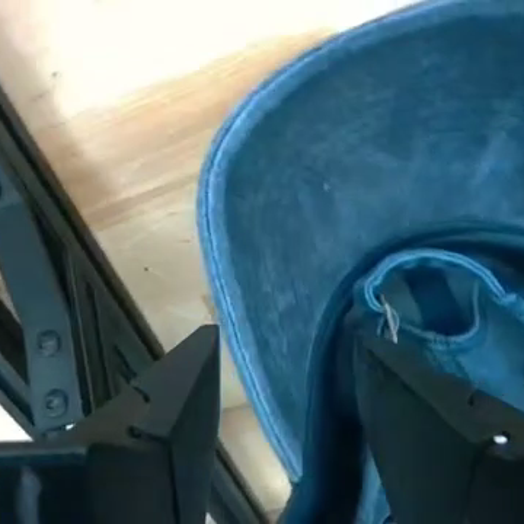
Question: Quick one: gripper-relative move to the blue denim cap at pixel [494, 114], all three components? [cm]
Answer: 7 right; 5 up; 7 forward

